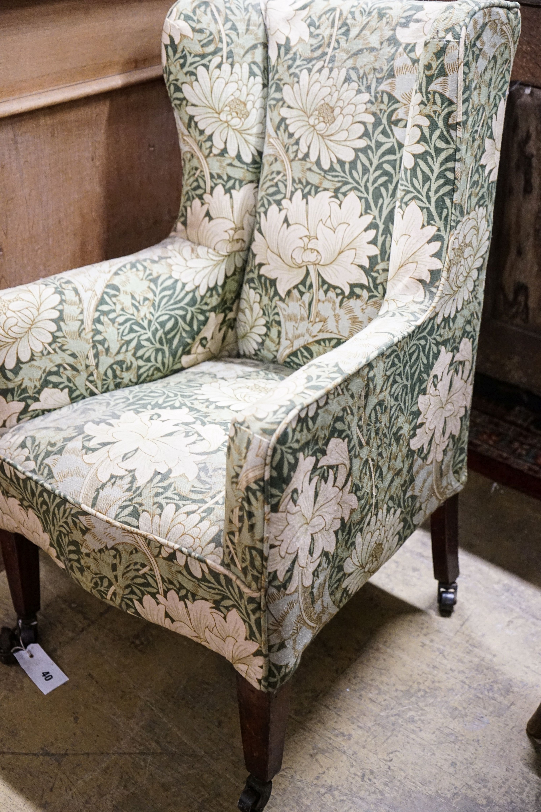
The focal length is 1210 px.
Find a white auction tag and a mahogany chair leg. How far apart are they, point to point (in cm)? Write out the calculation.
White auction tag: pixel (40, 668), depth ≈ 159.4 cm
Mahogany chair leg: pixel (446, 552), depth ≈ 165.5 cm
Offset across the image ≈ 56.4 cm
Depth offset = 165.5 - 159.4 = 6.1 cm
Distance = sqrt(offset across the image^2 + depth offset^2) = sqrt(56.4^2 + 6.1^2) = 56.7 cm
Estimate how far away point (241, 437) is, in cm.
123.8
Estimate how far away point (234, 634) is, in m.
1.334
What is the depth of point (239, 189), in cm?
160.9
